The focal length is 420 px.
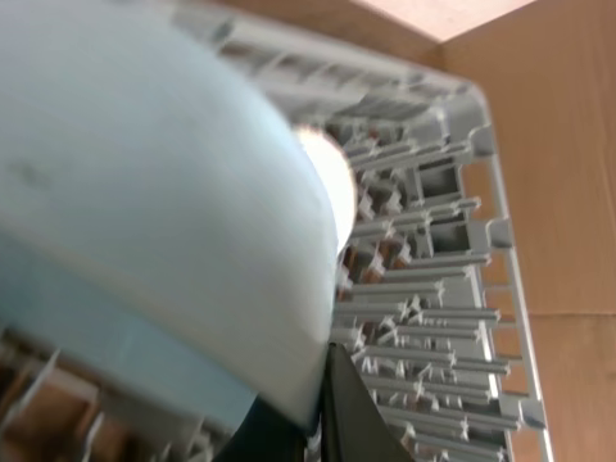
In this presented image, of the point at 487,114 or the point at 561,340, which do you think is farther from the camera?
the point at 561,340

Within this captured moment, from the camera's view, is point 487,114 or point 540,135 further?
point 540,135

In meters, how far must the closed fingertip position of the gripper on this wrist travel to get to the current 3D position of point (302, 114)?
0.255

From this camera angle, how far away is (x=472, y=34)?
1.912 ft

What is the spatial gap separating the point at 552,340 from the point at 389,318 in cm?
32.4

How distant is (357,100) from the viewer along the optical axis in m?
0.326

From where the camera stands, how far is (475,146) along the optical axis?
427 millimetres

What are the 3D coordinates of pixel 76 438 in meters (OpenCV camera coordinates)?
(-0.112, 0.100, 0.198)

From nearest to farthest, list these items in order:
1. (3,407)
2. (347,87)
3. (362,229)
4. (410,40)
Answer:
(3,407) < (347,87) < (362,229) < (410,40)

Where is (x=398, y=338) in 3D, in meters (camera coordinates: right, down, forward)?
(0.085, 0.101, 0.393)

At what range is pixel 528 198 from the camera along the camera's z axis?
562 mm

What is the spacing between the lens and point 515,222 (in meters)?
0.576

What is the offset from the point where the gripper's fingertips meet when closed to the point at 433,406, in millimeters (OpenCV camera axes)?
(128, 142, 326)

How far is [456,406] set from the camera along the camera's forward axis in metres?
0.453

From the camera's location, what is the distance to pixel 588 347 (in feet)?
1.771

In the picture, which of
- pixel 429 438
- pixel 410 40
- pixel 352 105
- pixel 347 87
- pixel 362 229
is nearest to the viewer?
pixel 347 87

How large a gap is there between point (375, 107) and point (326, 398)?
0.326 m

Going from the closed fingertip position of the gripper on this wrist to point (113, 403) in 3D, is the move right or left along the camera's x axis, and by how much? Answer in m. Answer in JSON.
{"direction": "left", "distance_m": 0.099}

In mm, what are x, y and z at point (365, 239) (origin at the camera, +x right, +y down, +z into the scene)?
(51, 7, 372)

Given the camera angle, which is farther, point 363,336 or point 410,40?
point 410,40

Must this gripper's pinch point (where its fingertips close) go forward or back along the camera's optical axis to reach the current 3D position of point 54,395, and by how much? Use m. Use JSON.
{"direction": "forward", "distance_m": 0.100}

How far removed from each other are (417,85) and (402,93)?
1.3cm

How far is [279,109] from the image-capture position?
29.4cm

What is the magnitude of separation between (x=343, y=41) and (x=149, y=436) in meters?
0.386

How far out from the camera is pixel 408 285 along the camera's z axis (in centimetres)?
39.7

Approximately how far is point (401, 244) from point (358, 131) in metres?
0.116

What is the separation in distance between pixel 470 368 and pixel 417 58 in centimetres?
39.1
